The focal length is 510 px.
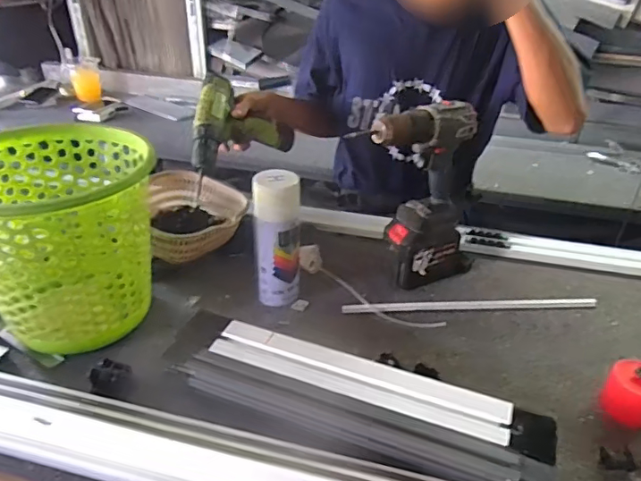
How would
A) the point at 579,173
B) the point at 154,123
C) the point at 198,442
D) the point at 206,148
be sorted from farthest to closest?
the point at 154,123
the point at 579,173
the point at 206,148
the point at 198,442

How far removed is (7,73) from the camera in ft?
6.618

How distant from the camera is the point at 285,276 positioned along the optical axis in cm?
76.6

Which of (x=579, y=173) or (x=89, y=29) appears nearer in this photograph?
(x=579, y=173)

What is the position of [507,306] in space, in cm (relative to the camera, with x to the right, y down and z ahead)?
(28.9, 10.1, 78.6)

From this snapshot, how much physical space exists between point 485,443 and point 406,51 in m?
0.675

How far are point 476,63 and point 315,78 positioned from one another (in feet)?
1.063

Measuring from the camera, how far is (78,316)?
651 millimetres

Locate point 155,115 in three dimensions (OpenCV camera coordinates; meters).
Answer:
(-0.542, -0.410, 1.709)

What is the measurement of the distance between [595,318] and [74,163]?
0.821 metres

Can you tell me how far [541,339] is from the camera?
0.741 metres

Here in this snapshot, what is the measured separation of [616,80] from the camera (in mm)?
1539

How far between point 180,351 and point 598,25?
1.483m

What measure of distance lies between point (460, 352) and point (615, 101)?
1257mm

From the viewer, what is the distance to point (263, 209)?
0.721 meters

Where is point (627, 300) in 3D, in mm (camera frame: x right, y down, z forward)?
(501, 99, 825)

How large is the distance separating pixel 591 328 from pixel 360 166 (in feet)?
1.666

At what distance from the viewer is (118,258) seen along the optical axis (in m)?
0.650

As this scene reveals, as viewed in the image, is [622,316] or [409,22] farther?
[409,22]

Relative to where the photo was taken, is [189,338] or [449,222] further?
[449,222]

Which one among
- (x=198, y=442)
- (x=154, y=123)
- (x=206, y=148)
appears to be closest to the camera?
(x=198, y=442)

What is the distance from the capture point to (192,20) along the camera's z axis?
71.30 inches

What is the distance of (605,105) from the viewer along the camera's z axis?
5.152ft
